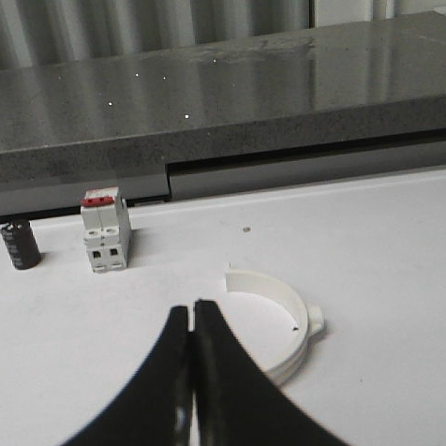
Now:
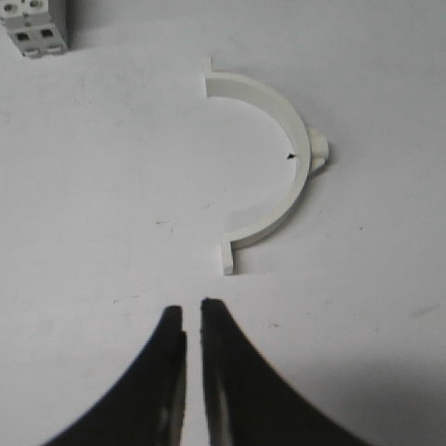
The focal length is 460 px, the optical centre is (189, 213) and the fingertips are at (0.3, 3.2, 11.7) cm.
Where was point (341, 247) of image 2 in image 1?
[343, 395]
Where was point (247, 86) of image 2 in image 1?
[256, 277]
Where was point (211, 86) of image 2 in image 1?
[229, 282]
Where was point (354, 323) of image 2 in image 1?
out of view
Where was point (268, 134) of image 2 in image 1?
[276, 314]
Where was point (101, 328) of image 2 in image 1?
out of view
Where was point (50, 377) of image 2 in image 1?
out of view
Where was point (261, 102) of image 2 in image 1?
[269, 292]
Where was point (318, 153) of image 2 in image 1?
[314, 318]
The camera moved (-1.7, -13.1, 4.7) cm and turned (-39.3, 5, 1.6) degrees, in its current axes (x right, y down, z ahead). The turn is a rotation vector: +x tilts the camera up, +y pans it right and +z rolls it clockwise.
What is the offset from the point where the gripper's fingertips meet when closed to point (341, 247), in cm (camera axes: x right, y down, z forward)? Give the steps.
Match in image 1: (343, 395)
Lens distortion: small
With the camera's turn undone = (343, 395) rotated by (39.3, -5, -1.6) degrees = (296, 62)
Parallax in y = 62 − 247 = -185 px
Pixels from centre = 62 − 213 = -151 px
Depth = (focal length × move down − pixels from centre × move ahead) ÷ parallax = (460 × (-13.1) − (-151) × 4.7) ÷ (-185) = (-6026 − (-709.7)) ÷ (-185) = -5316.3 ÷ (-185) = 28.7 cm
Right of the camera = (x − centre x) × depth ÷ focal length = (341 − 189) × 28.7 ÷ 460 = 9.5 cm
Down from the camera = (y − centre y) × depth ÷ focal length = (247 − 213) × 28.7 ÷ 460 = 2.1 cm
From the fingertips = (right, down, depth) − fingertips = (9.5, 2.1, 28.7) − (0.3, 3.2, 11.7) = (9.2, -1.1, 17.0) cm
Between the fingers? no
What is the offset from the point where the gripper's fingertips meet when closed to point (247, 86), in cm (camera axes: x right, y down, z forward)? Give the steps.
Match in image 1: (256, 277)
Lens distortion: small
With the camera's turn undone = (256, 277) rotated by (39.3, -5, -1.6) degrees = (218, -68)
Parallax in y = -68 − 86 = -154 px
Pixels from centre = -68 − 213 = -281 px
Depth = (focal length × move down − pixels from centre × move ahead) ÷ parallax = (460 × (-13.1) − (-281) × 4.7) ÷ (-154) = (-6026 − (-1320.7)) ÷ (-154) = -4705.3 ÷ (-154) = 30.6 cm
Right of the camera = (x − centre x) × depth ÷ focal length = (247 − 189) × 30.6 ÷ 460 = 3.9 cm
Down from the camera = (y − centre y) × depth ÷ focal length = (86 − 213) × 30.6 ÷ 460 = -8.4 cm
From the fingertips = (right, down, depth) − fingertips = (3.9, -8.4, 30.6) − (0.3, 3.2, 11.7) = (3.6, -11.6, 18.9) cm
Between the fingers? no
